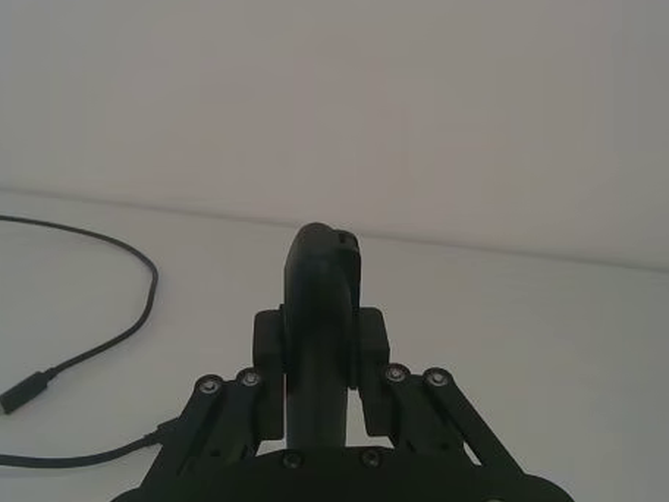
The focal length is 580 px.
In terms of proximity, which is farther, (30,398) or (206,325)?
(206,325)

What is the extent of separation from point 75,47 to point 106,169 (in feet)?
0.423

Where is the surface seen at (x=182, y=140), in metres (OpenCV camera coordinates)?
(-0.156, -0.114, 0.578)

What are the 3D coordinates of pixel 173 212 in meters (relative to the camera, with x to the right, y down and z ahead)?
(-0.161, -0.039, 0.569)

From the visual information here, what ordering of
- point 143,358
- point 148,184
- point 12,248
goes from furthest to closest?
1. point 148,184
2. point 12,248
3. point 143,358

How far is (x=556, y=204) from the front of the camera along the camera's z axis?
55.9 cm

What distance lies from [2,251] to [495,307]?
1.398 feet

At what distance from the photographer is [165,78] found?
54.5 centimetres

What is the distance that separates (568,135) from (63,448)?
46.9 centimetres

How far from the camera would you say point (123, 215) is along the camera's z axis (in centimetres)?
55.5

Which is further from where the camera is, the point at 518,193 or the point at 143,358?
the point at 518,193

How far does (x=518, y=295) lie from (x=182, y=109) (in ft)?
1.179

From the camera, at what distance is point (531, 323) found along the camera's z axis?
0.467 metres

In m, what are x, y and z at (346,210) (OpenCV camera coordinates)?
(0.012, -0.042, 0.593)

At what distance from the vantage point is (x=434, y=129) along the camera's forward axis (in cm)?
54.0

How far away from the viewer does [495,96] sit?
1.688 ft

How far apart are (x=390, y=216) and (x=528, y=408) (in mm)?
250

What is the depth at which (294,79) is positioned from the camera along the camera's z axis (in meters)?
0.530

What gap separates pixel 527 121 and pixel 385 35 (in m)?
0.148

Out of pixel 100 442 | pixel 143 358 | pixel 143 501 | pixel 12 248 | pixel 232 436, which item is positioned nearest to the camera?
pixel 143 501

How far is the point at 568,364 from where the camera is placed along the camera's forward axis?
432 mm

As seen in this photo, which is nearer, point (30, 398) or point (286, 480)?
point (286, 480)

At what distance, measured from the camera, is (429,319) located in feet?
1.506
